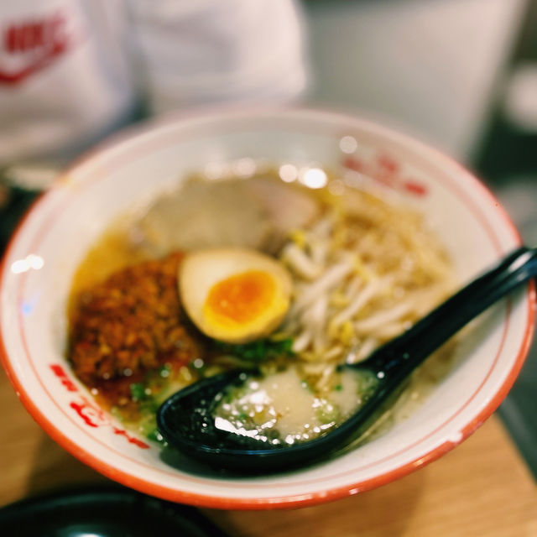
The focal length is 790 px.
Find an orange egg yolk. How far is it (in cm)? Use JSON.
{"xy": [242, 296], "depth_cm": 32.0}
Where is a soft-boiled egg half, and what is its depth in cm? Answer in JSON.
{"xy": [234, 293], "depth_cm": 32.1}
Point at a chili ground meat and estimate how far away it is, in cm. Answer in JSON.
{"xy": [132, 324], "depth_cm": 31.1}
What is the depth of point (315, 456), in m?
0.275
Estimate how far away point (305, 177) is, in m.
0.391
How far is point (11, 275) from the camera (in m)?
0.302
